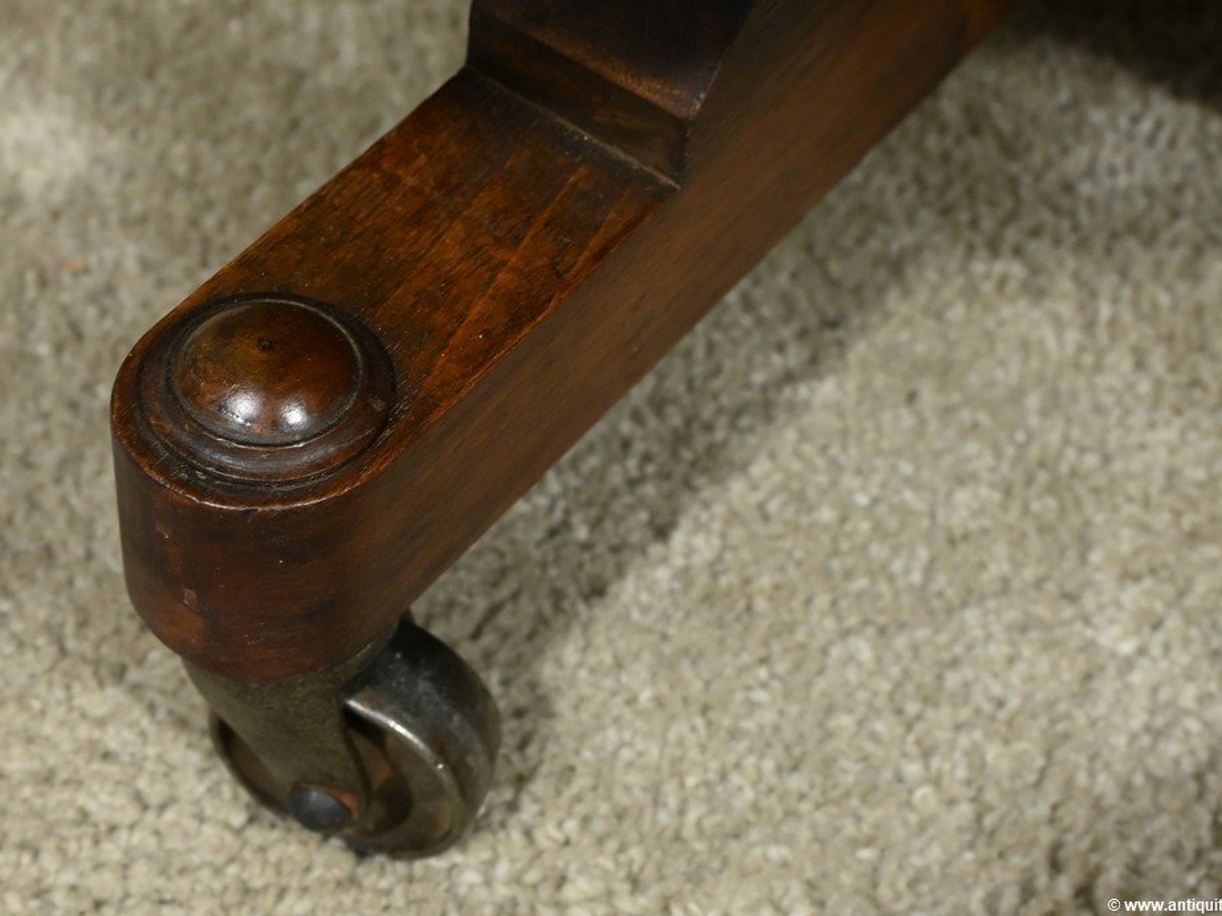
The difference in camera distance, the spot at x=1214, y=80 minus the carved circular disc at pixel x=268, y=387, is 24.4 centimeters.
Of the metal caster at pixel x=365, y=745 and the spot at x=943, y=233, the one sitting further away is the spot at x=943, y=233.
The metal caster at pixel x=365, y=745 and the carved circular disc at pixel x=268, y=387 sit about 9.1 centimeters from each other.
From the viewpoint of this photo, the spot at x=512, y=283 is 58.9 centimeters away.
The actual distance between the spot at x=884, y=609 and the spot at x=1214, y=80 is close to 18.3 centimeters.
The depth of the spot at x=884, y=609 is 69.2 centimeters.
